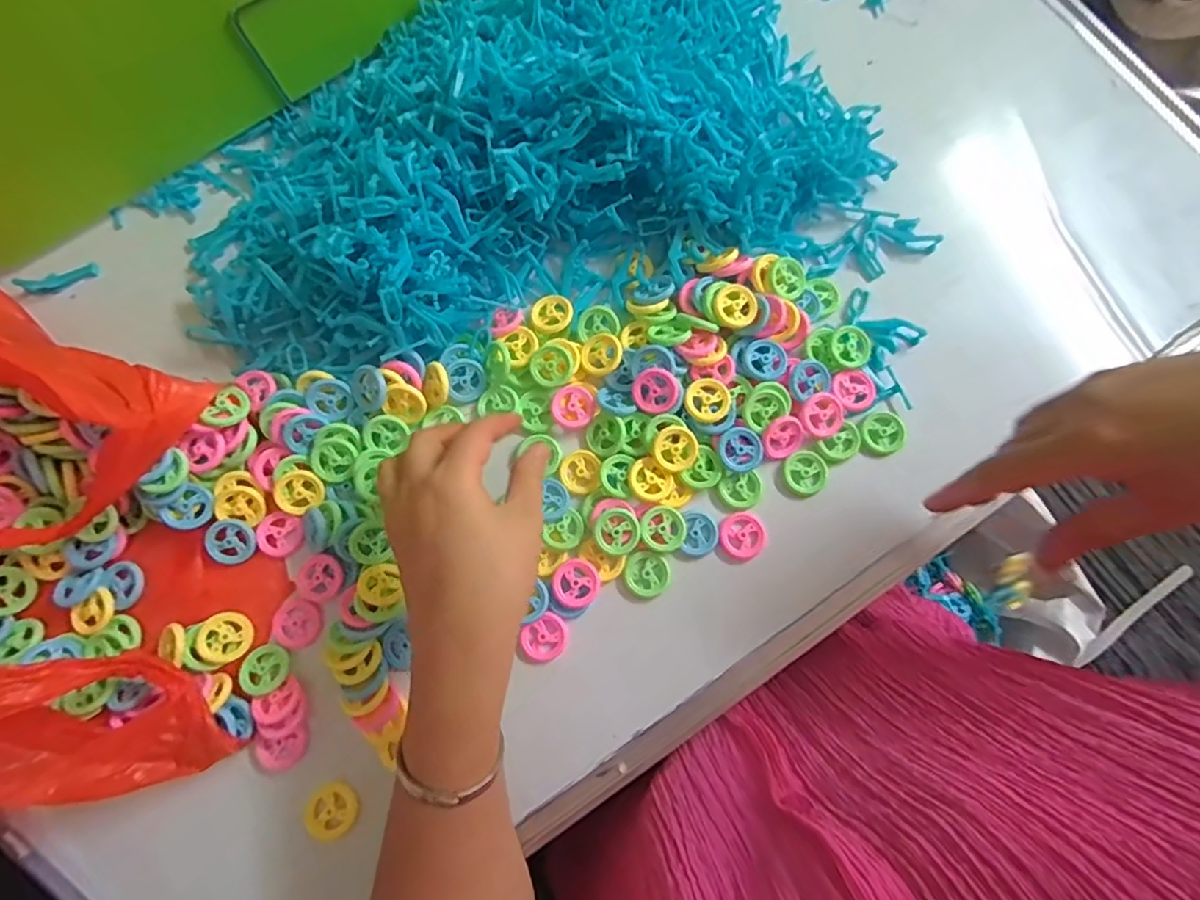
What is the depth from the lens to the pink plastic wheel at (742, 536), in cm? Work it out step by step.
Edge pixels: (742, 511), (742, 562)
Actual size parallel to the image plane ≈ 3.3 cm
Apparent size = 562 - 511 = 51 px
Focal length ≈ 580 px
Depth = focal length * actual size / apparent size = 580 * 3.3 / 51 = 37.5 cm
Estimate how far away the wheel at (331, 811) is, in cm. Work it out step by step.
Edge pixels: (331, 781), (331, 842)
Actual size parallel to the image plane ≈ 3.6 cm
Apparent size = 842 - 781 = 61 px
Depth = focal length * actual size / apparent size = 580 * 3.6 / 61 = 34.2 cm
